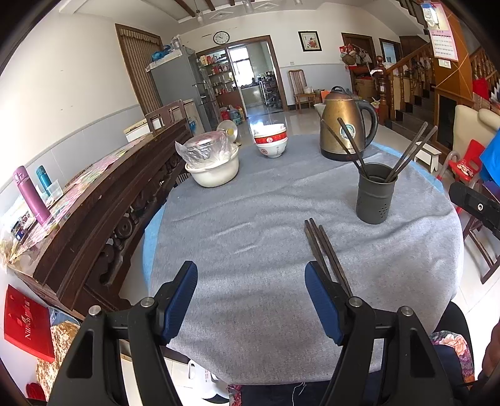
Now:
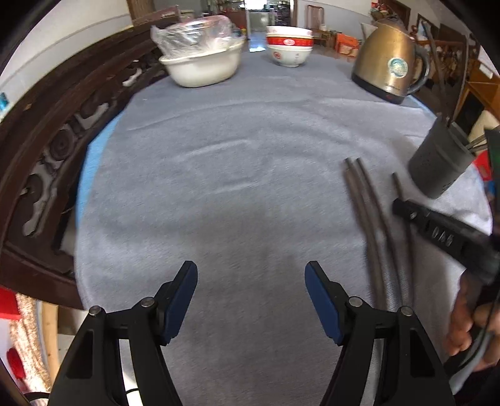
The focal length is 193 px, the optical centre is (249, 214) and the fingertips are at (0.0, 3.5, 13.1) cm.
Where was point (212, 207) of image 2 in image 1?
[233, 261]
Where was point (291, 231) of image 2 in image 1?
[275, 265]
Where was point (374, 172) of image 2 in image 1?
[328, 222]
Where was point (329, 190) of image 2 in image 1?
[296, 241]
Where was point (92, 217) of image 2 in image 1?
[159, 274]
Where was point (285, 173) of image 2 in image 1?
[271, 237]
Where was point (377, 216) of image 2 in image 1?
[326, 248]
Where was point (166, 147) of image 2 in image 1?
[202, 232]
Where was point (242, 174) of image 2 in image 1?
[247, 242]
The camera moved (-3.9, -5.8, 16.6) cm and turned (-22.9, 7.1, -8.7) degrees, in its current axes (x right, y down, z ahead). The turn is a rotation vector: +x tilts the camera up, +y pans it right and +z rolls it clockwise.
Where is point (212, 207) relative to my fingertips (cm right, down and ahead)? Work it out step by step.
Match in image 1: (233, 261)
Lens distortion: small
Without the rotation = (233, 261) rotated by (22.9, -7.1, 8.7) degrees = (208, 178)
Shift in y = 178 - 207 = -29 px
Pixels from centre = 178 - 214 = -36 px
Depth = (focal length · move down - pixels from centre · move ahead) / shift = (193 · (-5.8) - (-36) · 16.6) / (-29) = (-1119.4 - (-597.6)) / (-29) = -521.8 / (-29) = 18.0 cm
Right of the camera = (x - centre x) · depth / focal length = (212 - 249) · 18.0 / 193 = -3.5 cm
Down from the camera = (y - centre y) · depth / focal length = (207 - 214) · 18.0 / 193 = -0.7 cm
From the fingertips = (right, down, depth) - fingertips = (-3.5, -0.7, 18.0) - (0.0, 3.5, 13.1) = (-3.5, -4.2, 4.9) cm
If I closed now, would that point be between the fingertips? no
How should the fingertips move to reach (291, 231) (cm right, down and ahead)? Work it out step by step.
Match in image 1: (275, 265)
Lens distortion: small
Without the rotation = (275, 265) rotated by (22.9, -7.1, 8.7) degrees = (248, 188)
Shift in x = 248 - 291 = -43 px
Pixels from centre = 248 - 249 = -1 px
Depth = (focal length · move right - pixels from centre · move ahead) / shift = (193 · (-3.9) - (-1) · 16.6) / (-43) = (-752.7 - (-16.6)) / (-43) = -736.1 / (-43) = 17.1 cm
Right of the camera = (x - centre x) · depth / focal length = (291 - 249) · 17.1 / 193 = 3.7 cm
Down from the camera = (y - centre y) · depth / focal length = (231 - 214) · 17.1 / 193 = 1.5 cm
From the fingertips = (right, down, depth) - fingertips = (3.7, 1.5, 17.1) - (0.0, 3.5, 13.1) = (3.7, -2.0, 4.0) cm
If I closed now, would that point be between the fingertips? no
